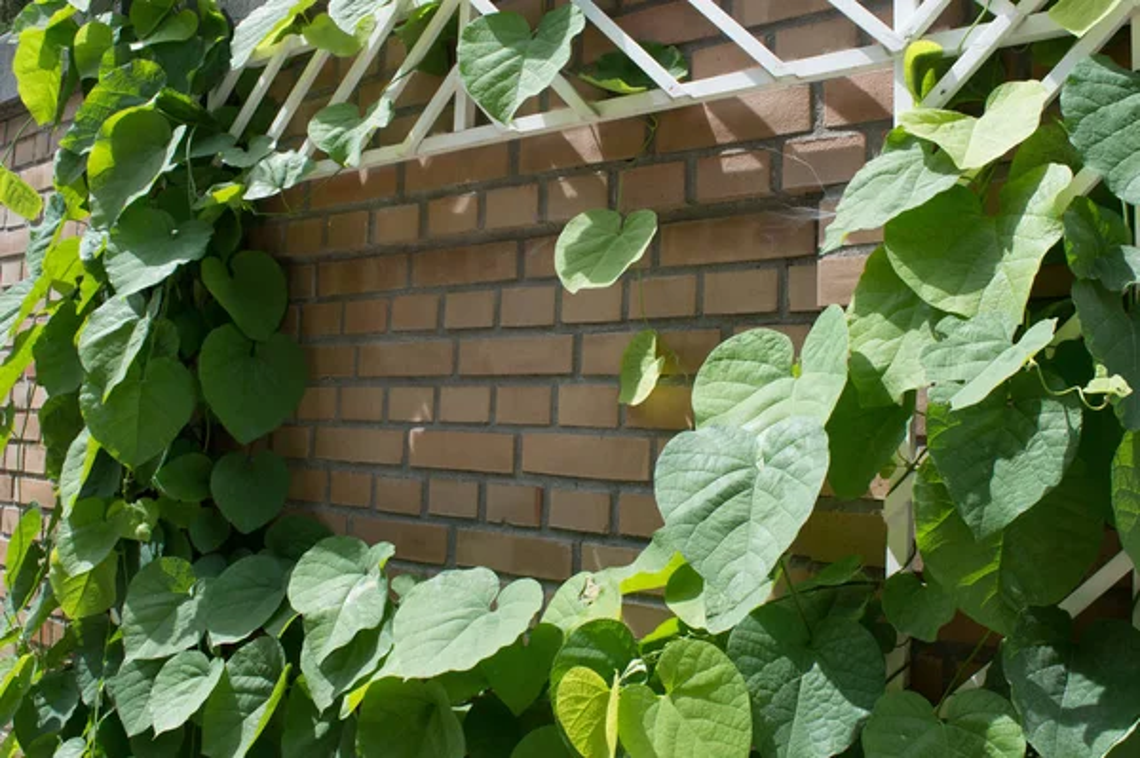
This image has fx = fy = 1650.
Prompt: Compute the norm of the vector from the red brick located at (x=736, y=120) to the green leaf located at (x=740, y=504).
Response: Somewhere around 2.1 ft.

Prompt: Would you mind estimating how wide the green leaf located at (x=740, y=504) is?
Response: Best guess: 0.6 ft.

Prompt: What would the green leaf located at (x=740, y=504) measure tip to tip?
Response: It's 0.8 ft long.

Prompt: Could you check which is nearer to the camera, the red brick located at (x=736, y=120) or the green leaf located at (x=740, y=504)?
Response: It's the green leaf.

Prompt: Give an estimate of the overall length of the red brick located at (x=736, y=120).
Response: My estimate is 0.7 ft.

